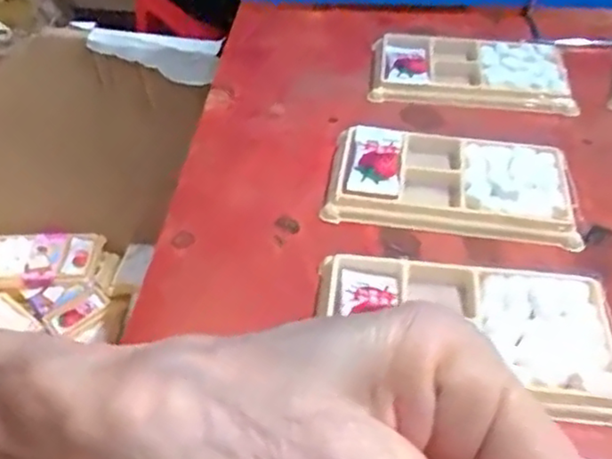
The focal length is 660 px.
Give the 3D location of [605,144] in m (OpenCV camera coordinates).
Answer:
(0.189, -0.054, 0.413)

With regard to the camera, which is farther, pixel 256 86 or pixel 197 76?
pixel 197 76

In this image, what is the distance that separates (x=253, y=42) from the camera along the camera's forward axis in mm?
505

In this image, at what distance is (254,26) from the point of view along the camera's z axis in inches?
20.37

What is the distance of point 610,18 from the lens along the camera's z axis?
547mm

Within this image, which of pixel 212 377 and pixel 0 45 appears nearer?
pixel 212 377

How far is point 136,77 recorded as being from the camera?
2.173 feet

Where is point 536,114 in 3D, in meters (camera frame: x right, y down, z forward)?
(0.160, -0.080, 0.454)

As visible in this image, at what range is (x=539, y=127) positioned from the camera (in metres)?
0.453

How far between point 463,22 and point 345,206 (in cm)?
26.2

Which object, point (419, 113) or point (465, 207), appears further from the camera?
point (419, 113)

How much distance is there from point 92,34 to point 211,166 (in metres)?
0.324

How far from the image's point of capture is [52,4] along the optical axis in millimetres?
1405

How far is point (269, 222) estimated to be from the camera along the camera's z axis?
1.212ft

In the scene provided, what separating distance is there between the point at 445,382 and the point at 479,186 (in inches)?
9.99

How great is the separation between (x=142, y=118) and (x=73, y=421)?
599mm

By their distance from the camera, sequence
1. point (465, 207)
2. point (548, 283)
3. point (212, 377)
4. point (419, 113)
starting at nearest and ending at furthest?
point (212, 377) → point (548, 283) → point (465, 207) → point (419, 113)

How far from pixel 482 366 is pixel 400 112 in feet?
1.108

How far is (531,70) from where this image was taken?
18.31 inches

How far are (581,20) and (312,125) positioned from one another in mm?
285

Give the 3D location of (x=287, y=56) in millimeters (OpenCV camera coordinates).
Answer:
(-14, -133, 504)

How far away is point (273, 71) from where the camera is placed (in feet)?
1.586

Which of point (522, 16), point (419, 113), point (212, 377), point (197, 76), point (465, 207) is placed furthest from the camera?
point (197, 76)
